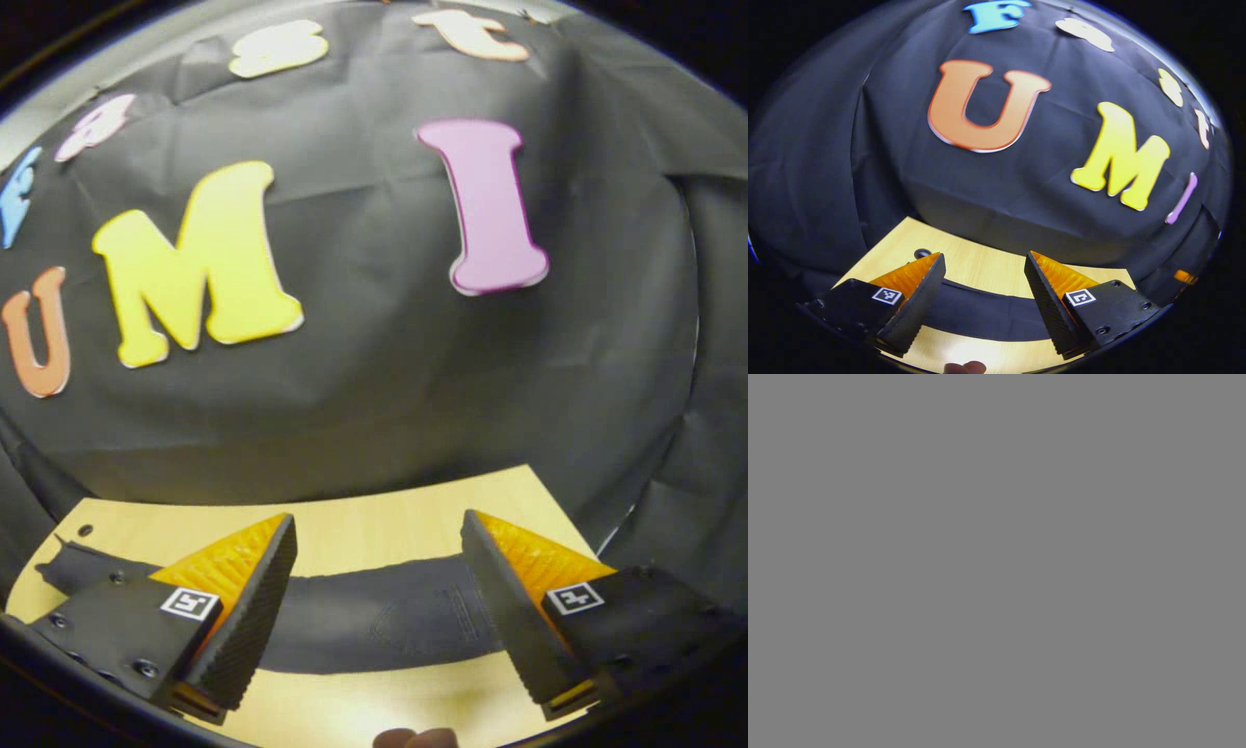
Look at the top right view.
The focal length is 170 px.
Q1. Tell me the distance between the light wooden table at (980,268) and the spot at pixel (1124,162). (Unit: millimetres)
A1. Close to 553 millimetres.

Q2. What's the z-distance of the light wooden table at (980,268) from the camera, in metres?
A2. Maybe 0.440 metres.

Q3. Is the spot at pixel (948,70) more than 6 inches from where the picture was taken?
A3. Yes

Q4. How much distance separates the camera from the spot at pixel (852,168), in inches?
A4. Its depth is about 16.7 inches.

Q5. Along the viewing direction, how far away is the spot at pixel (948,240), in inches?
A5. 20.0 inches, roughly.

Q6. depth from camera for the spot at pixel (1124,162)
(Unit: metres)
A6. Close to 0.374 metres.

